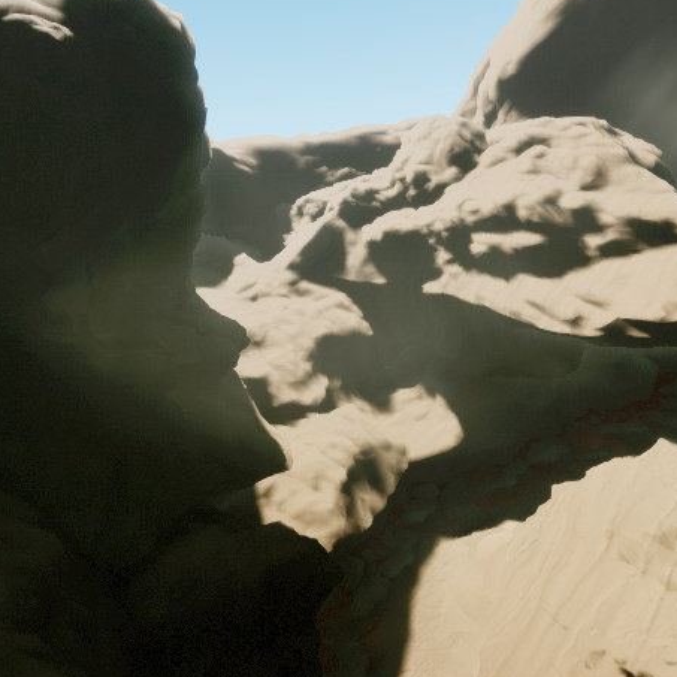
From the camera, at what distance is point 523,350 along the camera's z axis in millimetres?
37036

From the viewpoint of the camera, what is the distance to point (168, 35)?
916 inches

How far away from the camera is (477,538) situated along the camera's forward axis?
29926 mm

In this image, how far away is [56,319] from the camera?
18.4m

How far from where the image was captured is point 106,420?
17426 mm

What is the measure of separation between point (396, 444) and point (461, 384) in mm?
8638

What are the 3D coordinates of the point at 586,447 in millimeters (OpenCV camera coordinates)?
(20611, 8958, 40965)

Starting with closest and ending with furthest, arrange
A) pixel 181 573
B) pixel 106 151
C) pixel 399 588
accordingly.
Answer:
pixel 181 573
pixel 106 151
pixel 399 588

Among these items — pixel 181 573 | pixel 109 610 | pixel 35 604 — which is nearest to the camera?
pixel 35 604

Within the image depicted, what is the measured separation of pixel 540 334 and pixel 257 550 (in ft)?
93.4

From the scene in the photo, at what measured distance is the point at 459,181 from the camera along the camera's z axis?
145ft

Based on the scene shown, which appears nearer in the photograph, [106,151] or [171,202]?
[106,151]

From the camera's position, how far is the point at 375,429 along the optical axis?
110 feet

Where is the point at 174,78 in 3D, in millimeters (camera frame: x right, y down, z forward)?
(-7716, -12227, 21575)

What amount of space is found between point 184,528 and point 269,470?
14.8ft

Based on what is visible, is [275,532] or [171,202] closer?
[275,532]

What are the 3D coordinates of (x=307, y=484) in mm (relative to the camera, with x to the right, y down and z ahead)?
(-1789, 8160, 27361)

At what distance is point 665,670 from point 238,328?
21401 mm

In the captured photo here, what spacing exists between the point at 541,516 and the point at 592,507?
239 inches

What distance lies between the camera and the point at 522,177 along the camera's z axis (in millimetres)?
38079

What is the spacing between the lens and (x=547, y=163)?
37607 mm

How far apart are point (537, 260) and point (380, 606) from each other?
24.4 metres

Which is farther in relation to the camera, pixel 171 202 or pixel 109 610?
pixel 171 202
